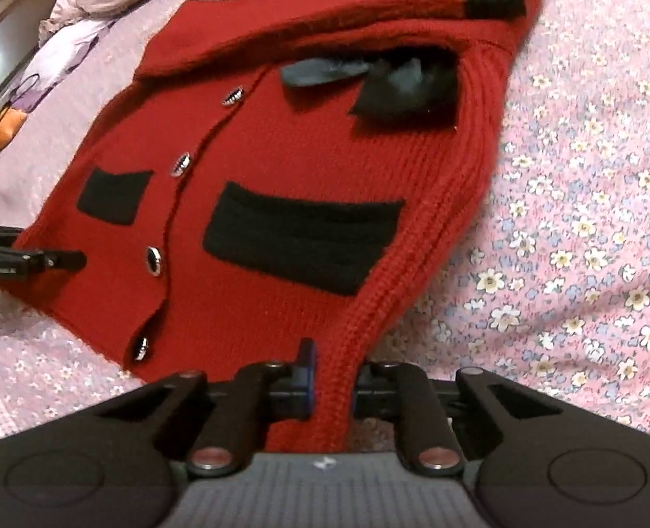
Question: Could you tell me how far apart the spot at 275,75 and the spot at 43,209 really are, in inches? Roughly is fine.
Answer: 11 in

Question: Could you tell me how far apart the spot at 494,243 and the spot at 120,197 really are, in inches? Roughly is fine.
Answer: 11 in

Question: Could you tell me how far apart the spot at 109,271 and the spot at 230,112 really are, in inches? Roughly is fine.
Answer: 6 in

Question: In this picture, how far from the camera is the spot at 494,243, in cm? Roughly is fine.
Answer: 16 cm

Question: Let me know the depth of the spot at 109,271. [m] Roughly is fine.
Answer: 0.28 m

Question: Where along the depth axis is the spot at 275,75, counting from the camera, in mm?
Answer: 278 mm

